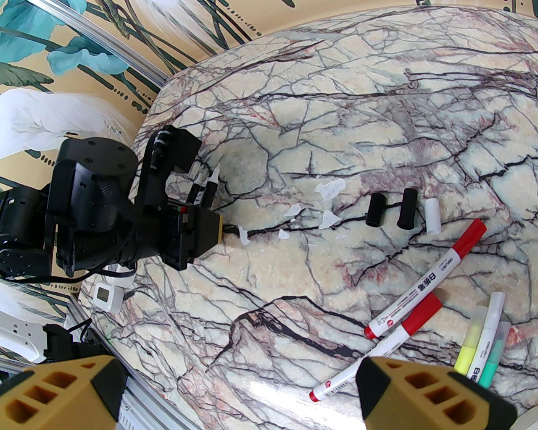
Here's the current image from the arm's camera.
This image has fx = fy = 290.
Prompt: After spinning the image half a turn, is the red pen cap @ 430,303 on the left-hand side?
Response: Yes

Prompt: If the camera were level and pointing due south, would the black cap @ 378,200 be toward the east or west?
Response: West

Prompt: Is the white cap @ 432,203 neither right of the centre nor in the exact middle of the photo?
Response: No

